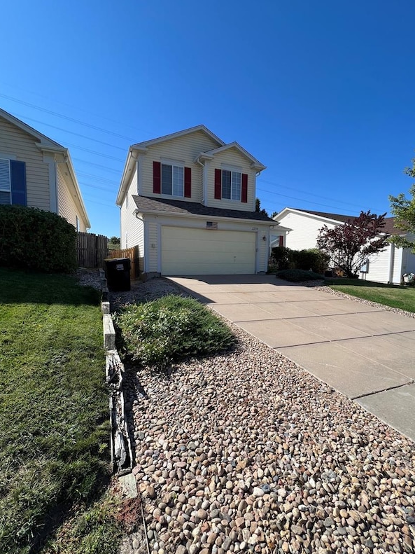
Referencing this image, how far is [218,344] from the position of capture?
4018 mm

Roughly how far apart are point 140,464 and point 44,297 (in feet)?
14.6

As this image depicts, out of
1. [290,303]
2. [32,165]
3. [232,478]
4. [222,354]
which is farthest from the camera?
[32,165]

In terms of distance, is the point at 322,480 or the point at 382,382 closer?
the point at 322,480

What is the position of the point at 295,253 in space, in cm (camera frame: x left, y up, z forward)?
(-558, 149, 1612)

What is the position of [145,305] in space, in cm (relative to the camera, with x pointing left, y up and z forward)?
(130, -60, 529)

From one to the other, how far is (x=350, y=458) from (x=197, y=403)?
1440 millimetres

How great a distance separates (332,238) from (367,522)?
607 inches

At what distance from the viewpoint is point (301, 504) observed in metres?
1.68

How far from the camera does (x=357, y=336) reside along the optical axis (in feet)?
16.7

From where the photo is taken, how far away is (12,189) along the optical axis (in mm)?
8922

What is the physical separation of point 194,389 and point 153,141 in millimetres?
12413

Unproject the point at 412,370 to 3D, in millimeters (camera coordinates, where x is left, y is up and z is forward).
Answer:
(-2991, -1373, 3707)

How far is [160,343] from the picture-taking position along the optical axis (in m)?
3.63

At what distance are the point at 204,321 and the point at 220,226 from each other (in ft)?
28.1

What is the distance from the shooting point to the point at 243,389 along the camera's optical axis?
2998 millimetres

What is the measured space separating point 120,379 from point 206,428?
3.60ft

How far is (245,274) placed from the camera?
13.2 meters

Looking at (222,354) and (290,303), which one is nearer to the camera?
(222,354)

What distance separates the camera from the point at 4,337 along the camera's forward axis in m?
3.26

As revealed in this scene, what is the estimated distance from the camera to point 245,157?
46.2 feet

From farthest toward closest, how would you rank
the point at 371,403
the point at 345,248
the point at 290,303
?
the point at 345,248
the point at 290,303
the point at 371,403

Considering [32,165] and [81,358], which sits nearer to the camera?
[81,358]
